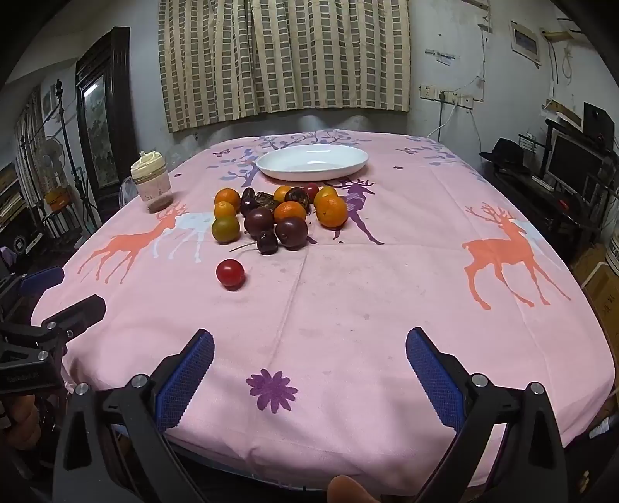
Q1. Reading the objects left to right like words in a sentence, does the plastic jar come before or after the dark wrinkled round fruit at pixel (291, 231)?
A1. before

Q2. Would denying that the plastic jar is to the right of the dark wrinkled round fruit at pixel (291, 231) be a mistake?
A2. no

